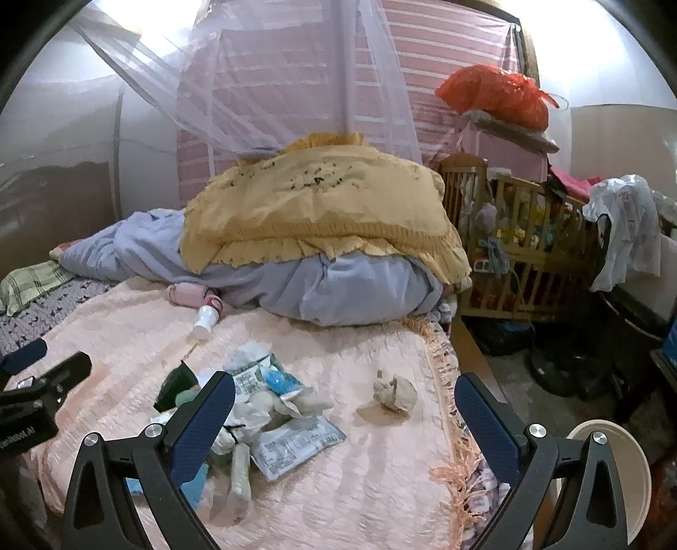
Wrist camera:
Question: Tell which is farther away: the point at [531, 391] or the point at [366, 281].
Answer: the point at [531, 391]

Question: I'd like to know the distance between the point at [278, 366] and the point at [531, 391]. Use m.
Answer: 1.101 meters

Question: Say which is nearer to the lens: the point at [394, 179] or the point at [322, 318].
Answer: the point at [322, 318]

Question: What's the depth to the point at [278, 366]? Use m.
Answer: 0.381 meters

Question: How far from the point at [322, 318] is the point at [213, 204]? Use m.
Answer: 0.399 meters

